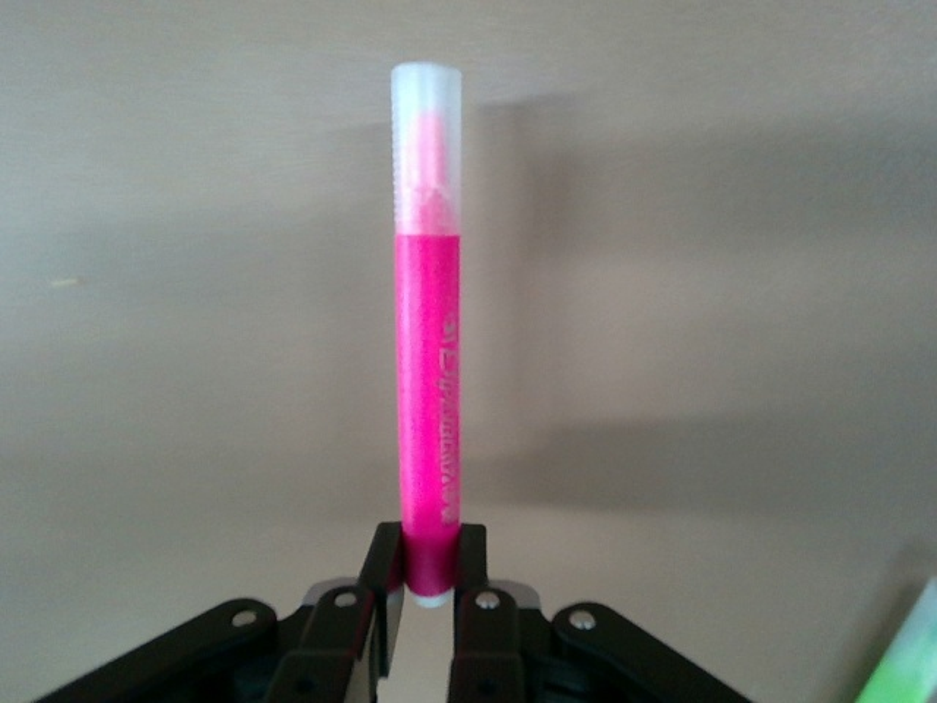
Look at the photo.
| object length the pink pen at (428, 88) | 13 cm |
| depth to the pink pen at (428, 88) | 12 cm |
